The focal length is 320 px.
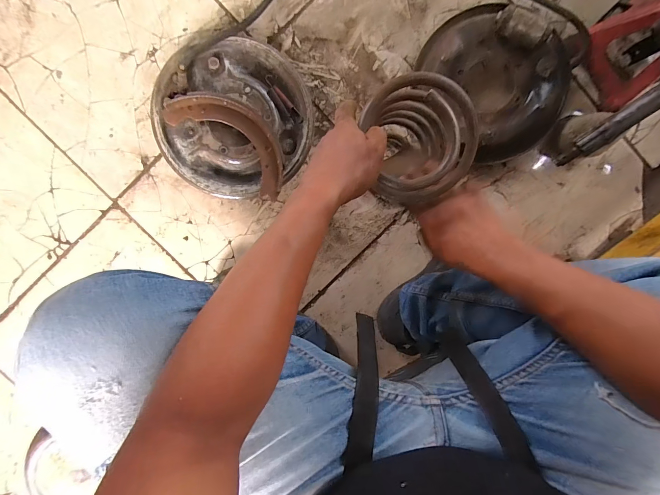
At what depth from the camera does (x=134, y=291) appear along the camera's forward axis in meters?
0.248

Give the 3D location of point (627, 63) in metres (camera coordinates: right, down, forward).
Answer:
(0.564, -0.348, 0.600)

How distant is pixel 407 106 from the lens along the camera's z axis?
1.347ft

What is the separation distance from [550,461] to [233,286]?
339 mm

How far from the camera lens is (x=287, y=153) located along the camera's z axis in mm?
592

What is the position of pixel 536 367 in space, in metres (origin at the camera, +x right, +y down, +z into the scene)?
(0.212, 0.124, 0.327)

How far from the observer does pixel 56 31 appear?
1.867 feet

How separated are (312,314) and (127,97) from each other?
21.31 inches

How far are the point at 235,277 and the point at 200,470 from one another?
4.99 inches

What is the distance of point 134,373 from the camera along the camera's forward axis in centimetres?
23.2

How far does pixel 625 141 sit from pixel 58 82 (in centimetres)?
109.4

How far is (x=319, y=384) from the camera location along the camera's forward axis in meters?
0.313

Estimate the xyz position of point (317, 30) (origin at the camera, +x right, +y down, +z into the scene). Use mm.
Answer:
(-22, -404, 590)

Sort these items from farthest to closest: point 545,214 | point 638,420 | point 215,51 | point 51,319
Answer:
point 545,214 > point 215,51 > point 638,420 > point 51,319

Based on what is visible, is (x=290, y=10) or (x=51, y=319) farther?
(x=290, y=10)

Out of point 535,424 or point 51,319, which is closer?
point 51,319

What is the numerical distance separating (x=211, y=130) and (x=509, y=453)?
62.6 cm

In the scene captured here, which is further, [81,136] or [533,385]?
[81,136]

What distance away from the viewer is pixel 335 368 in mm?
332

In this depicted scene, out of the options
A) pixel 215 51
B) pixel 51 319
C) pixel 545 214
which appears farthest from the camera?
pixel 545 214

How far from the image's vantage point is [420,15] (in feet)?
1.949

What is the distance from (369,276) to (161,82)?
0.508 m

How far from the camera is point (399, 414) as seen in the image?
1.075ft
